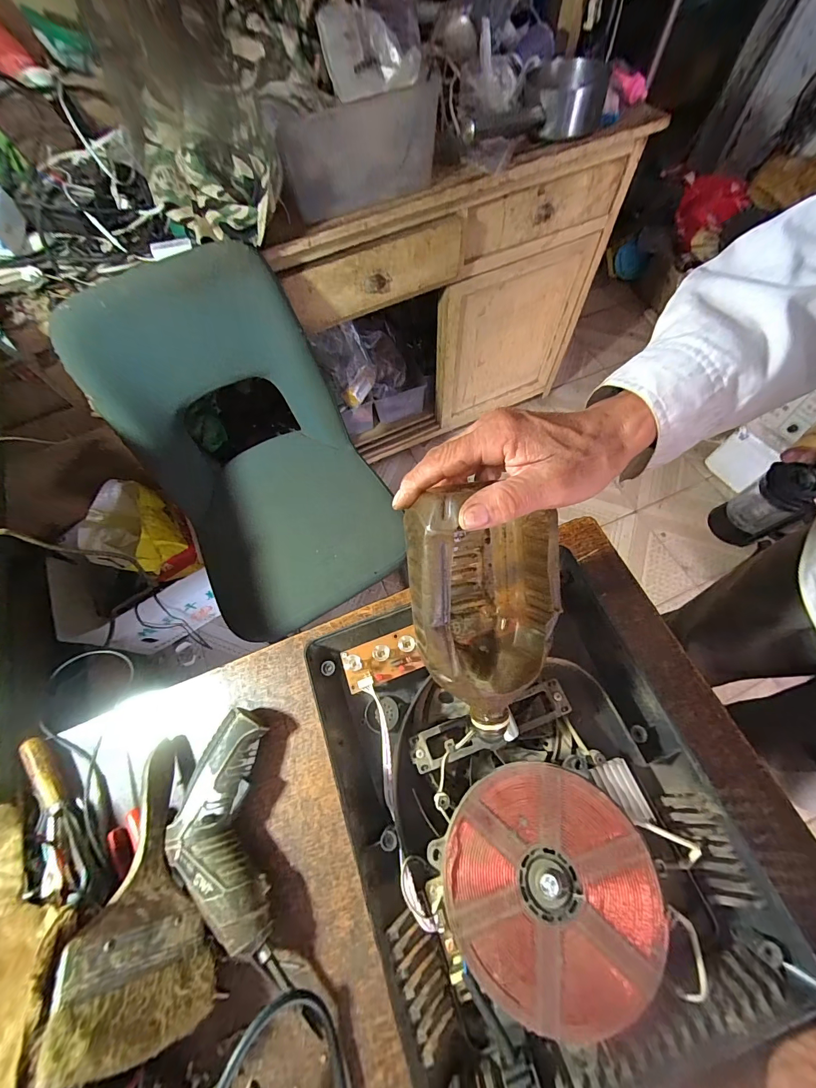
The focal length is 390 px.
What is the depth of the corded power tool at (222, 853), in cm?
33.4
